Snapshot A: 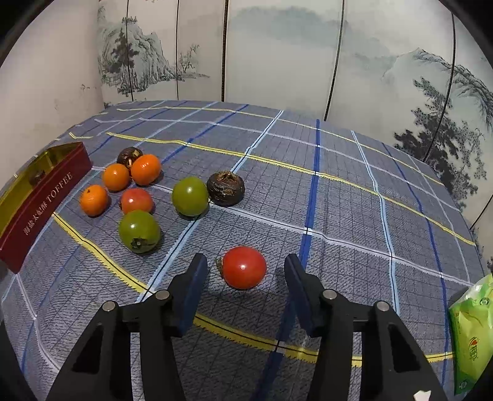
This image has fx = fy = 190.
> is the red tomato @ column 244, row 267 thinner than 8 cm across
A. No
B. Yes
B.
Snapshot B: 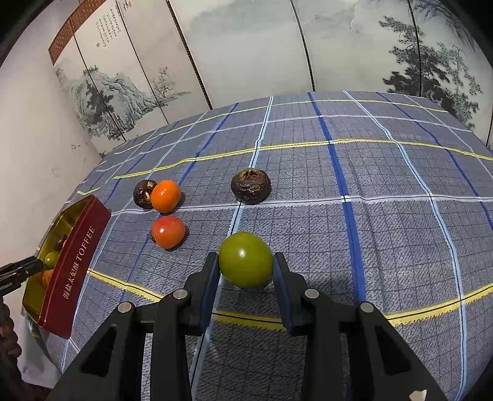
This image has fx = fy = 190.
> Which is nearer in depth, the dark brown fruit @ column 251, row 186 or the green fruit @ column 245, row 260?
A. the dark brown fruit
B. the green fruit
B.
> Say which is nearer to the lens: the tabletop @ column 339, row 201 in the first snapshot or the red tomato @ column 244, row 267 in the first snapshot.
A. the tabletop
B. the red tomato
B.
